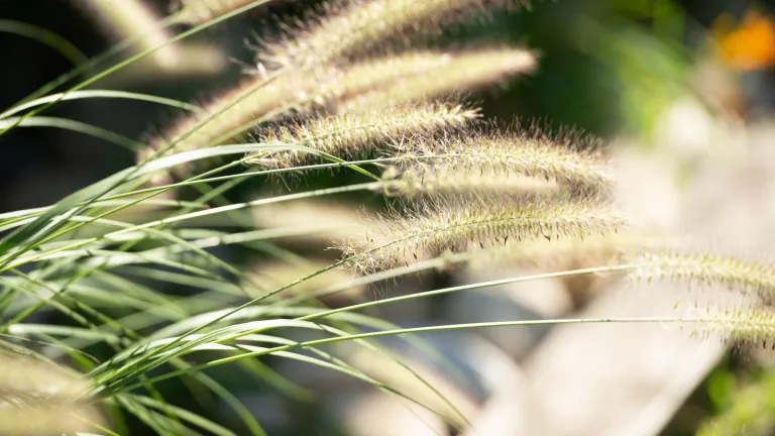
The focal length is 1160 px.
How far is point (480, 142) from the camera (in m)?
0.425
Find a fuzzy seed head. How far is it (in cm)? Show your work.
Pixel: (476, 227)
Edge pixels: (341, 247), (620, 217)
Apparent size = √((620 - 341)² + (247 - 217)²) = 281 px
True size ≈ 10.5 cm
Depth = focal length · true size / apparent size = 1160 · 10.5 / 281 = 43.3 cm
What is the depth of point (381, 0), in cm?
49.1
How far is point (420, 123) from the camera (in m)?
0.436
